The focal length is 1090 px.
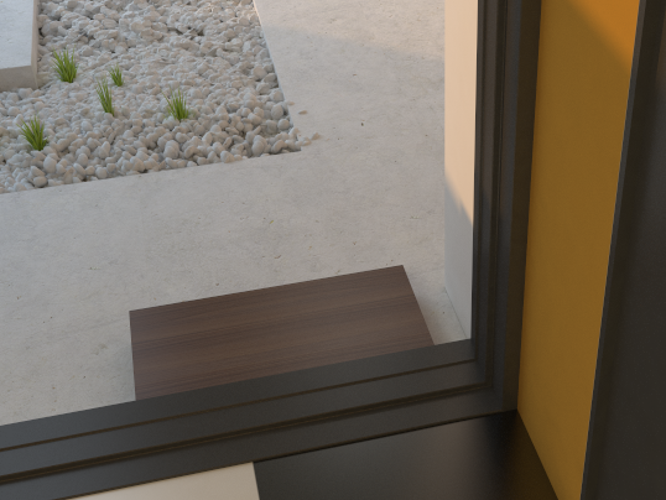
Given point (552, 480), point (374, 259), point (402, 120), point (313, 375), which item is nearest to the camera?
point (552, 480)

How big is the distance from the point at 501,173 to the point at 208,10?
2.62m

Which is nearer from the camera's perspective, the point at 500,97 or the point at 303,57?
the point at 500,97

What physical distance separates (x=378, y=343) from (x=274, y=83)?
161cm

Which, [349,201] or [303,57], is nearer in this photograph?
[349,201]

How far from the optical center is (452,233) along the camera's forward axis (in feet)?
9.01

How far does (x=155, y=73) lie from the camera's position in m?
4.01

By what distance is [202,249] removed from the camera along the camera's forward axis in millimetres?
3145

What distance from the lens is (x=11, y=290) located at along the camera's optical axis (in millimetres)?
3052

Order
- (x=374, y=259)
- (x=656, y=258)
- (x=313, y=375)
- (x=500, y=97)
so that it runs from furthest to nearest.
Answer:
(x=374, y=259), (x=313, y=375), (x=500, y=97), (x=656, y=258)

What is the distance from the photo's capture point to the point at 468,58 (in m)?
2.32

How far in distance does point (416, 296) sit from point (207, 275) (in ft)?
1.91

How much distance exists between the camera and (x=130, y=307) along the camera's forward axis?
2961 mm

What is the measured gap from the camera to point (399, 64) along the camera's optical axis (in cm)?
396

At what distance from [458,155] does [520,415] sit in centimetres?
62

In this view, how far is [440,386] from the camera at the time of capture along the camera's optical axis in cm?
244

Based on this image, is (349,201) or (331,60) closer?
(349,201)

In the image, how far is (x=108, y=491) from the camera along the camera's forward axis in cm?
229

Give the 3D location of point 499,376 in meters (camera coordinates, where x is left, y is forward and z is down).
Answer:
(-0.36, 2.35, 0.28)

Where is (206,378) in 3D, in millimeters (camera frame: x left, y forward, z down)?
(292, 2580, 298)

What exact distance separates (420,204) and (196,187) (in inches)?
27.2

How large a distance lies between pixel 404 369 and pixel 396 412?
5.4 inches

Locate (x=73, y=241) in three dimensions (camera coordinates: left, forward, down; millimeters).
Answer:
(733, 3210, -22)
